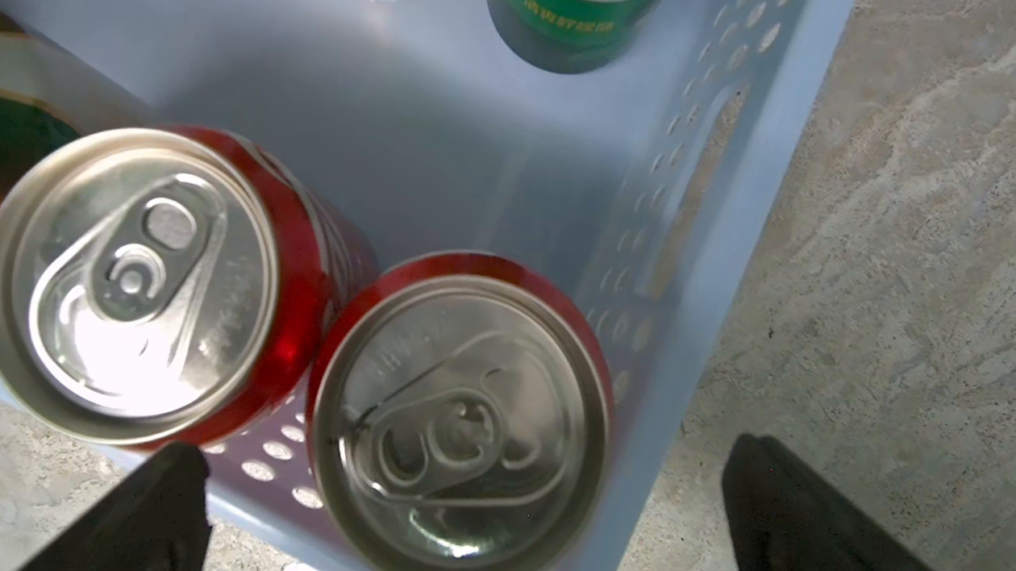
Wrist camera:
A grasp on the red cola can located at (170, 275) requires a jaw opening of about 0.07 metres.
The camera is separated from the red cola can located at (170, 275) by 0.11 metres.
